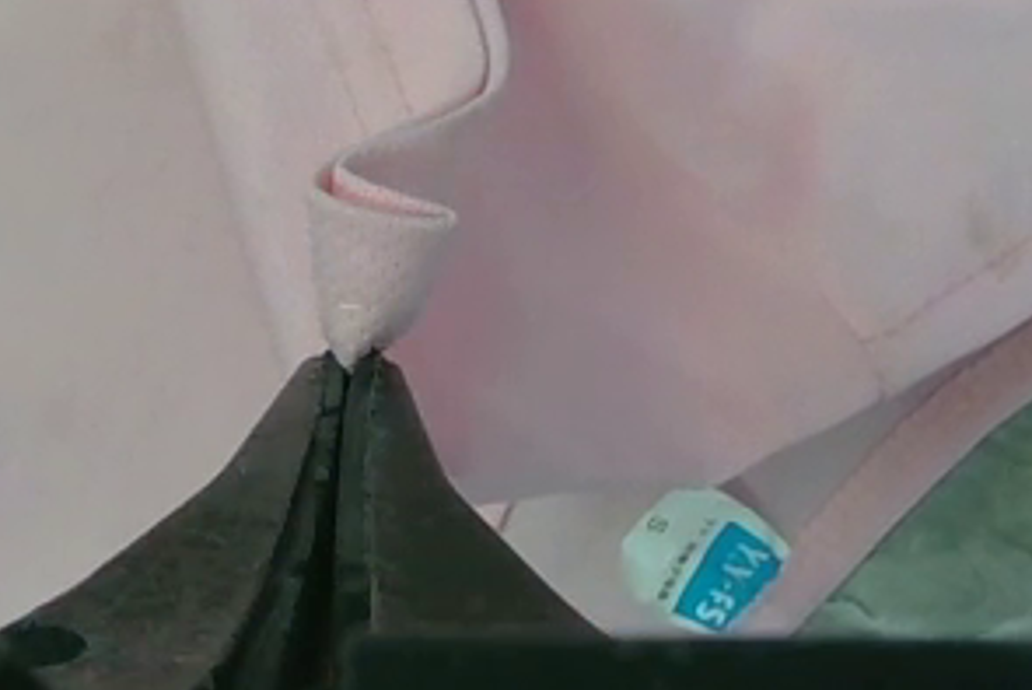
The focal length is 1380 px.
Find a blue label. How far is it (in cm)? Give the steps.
Pixel: (704, 562)
Edges: (645, 516), (754, 603)
Span in the image = √((754 − 645)² + (603 − 516)²) = 139 px
Real span ≈ 2.5 cm
Depth = focal length × real span ÷ span in the image = 1380 × 2.5 ÷ 139 = 24.8 cm
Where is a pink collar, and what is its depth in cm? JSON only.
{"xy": [365, 267], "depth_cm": 15.4}
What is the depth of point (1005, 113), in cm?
24.4
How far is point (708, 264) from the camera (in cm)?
25.5
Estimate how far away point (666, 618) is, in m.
0.253
